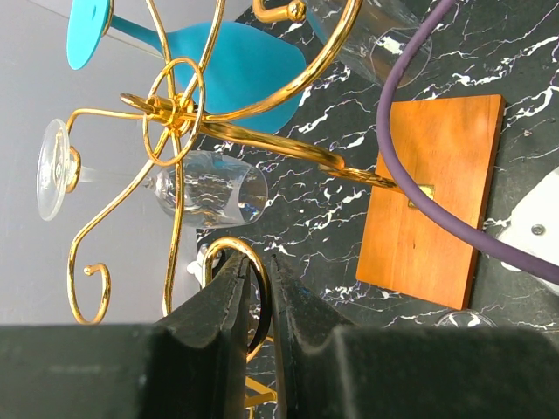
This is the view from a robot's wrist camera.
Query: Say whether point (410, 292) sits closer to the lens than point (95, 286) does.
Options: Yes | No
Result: Yes
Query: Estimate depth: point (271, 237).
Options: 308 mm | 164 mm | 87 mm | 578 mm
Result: 578 mm
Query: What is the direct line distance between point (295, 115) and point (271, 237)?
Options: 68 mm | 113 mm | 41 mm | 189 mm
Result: 189 mm
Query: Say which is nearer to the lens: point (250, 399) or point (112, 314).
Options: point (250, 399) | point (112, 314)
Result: point (250, 399)
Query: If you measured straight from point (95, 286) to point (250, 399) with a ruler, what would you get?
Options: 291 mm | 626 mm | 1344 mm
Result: 291 mm
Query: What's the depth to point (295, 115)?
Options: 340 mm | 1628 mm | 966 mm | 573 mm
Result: 573 mm
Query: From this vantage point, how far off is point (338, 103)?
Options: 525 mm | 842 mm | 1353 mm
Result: 525 mm
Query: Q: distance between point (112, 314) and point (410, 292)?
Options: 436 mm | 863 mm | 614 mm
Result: 436 mm
